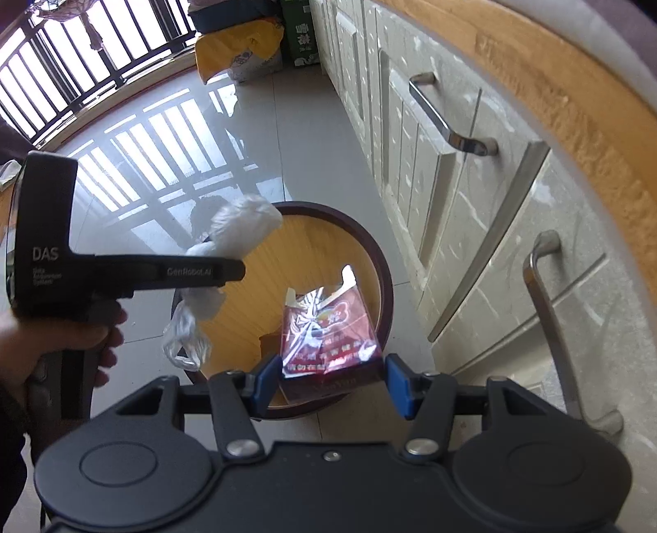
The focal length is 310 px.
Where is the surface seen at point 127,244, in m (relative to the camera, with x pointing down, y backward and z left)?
(-0.117, -0.727, 0.594)

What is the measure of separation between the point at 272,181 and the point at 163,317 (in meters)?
0.425

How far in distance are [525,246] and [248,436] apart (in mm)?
169

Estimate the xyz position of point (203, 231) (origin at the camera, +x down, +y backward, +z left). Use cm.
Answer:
(-13.5, -70.1, 32.6)

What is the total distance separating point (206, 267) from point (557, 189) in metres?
0.193

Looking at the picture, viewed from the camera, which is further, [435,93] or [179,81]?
[179,81]

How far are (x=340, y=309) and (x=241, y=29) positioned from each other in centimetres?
116.3

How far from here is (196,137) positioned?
0.901 meters

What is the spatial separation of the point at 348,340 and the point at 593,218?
0.405 ft

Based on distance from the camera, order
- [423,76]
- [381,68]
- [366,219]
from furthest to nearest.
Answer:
[366,219], [381,68], [423,76]

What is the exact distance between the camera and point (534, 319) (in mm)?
156

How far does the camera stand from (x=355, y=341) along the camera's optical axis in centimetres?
13.8

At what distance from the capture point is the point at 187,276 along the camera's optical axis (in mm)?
163

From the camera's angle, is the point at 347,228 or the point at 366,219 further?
the point at 366,219

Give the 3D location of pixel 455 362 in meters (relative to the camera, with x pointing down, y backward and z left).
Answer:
(0.091, -0.336, -0.142)

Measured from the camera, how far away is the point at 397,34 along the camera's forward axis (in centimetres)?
22.0

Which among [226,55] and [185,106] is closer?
[226,55]

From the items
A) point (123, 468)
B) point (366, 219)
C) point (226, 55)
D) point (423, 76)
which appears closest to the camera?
point (123, 468)

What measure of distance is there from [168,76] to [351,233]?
173.4 cm

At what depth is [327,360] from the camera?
132 mm

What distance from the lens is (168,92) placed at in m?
1.167

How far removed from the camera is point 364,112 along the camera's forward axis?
0.508 metres

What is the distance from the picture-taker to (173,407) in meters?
0.071
